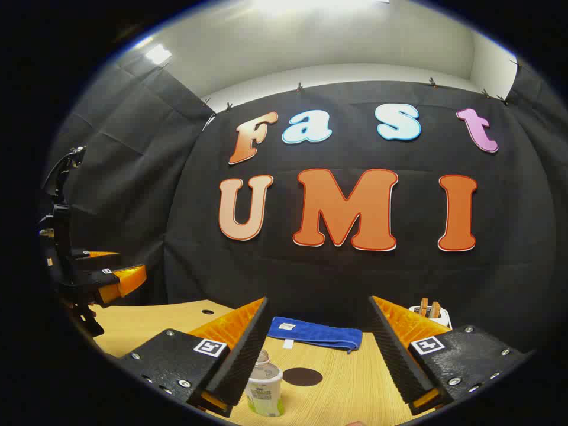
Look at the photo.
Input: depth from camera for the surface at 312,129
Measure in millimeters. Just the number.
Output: 770
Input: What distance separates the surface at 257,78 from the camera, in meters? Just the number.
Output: 1.120
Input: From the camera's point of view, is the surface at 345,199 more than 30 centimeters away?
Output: Yes.
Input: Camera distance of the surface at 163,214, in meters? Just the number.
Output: 0.798
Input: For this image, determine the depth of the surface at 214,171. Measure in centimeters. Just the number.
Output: 89.1
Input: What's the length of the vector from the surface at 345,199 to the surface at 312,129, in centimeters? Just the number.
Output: 42.5
